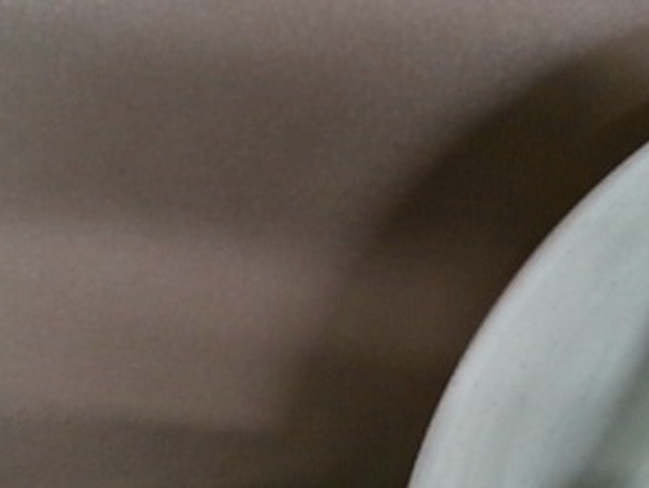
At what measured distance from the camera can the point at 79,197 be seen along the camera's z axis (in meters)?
0.140

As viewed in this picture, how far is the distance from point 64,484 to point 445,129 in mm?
92

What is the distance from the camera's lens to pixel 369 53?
5.53 inches

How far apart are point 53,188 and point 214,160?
0.085ft

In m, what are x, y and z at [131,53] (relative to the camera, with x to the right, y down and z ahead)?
(-0.030, -0.030, 0.135)

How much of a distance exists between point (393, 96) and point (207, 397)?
62mm

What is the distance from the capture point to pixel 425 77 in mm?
143

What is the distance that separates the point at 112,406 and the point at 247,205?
0.140 ft

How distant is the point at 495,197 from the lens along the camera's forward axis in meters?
0.151

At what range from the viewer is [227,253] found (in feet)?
0.478

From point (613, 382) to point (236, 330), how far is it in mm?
72

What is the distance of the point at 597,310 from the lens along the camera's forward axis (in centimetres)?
15.3

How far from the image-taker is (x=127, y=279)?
144 millimetres

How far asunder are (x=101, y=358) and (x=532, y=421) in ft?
0.261

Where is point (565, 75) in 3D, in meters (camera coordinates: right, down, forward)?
(0.042, -0.029, 0.146)

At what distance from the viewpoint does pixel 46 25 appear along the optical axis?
13.3 cm

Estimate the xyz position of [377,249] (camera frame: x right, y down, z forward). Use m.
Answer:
(0.010, 0.001, 0.150)

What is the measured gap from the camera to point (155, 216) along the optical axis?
0.142 m
